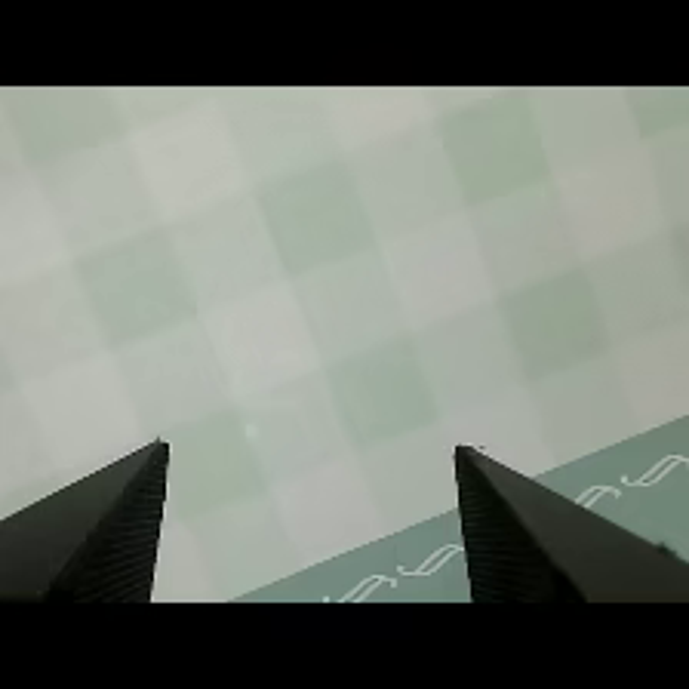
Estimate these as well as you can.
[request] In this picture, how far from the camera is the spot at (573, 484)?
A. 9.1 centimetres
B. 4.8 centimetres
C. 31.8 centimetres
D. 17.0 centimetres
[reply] C.
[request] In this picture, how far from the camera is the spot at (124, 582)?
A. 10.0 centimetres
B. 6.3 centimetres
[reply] A.
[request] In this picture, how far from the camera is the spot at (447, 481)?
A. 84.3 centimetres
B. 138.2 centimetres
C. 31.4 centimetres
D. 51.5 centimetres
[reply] C.
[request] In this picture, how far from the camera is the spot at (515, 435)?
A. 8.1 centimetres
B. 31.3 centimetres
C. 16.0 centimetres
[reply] B.
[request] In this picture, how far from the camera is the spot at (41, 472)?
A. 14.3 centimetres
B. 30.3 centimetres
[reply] B.
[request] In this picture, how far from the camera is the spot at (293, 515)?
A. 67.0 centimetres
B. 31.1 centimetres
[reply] B.
